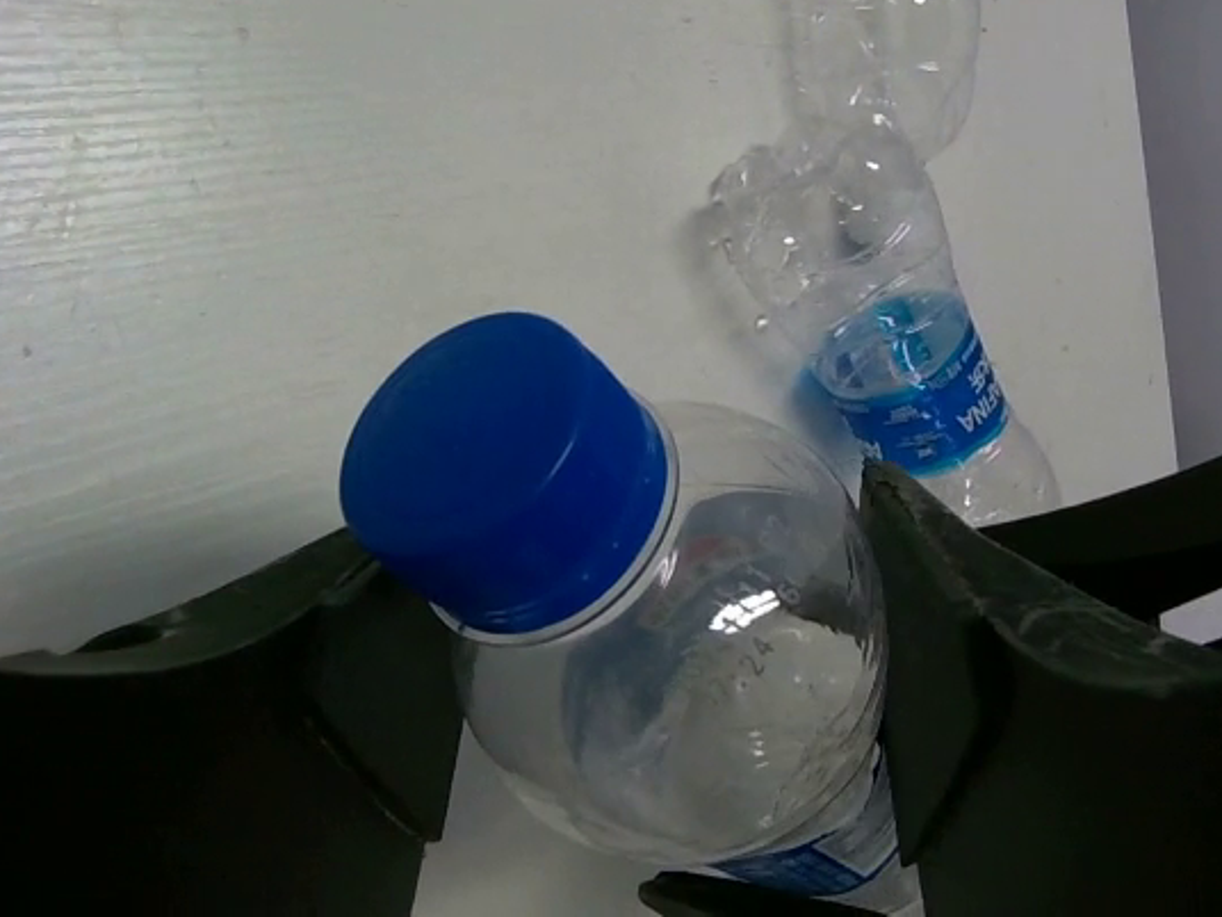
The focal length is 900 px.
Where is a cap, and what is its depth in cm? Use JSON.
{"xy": [504, 468], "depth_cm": 8.9}
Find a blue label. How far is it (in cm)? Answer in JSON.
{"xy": [899, 359], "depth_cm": 30.0}
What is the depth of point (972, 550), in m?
0.10
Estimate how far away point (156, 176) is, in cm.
18.7
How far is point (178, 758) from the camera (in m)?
0.06
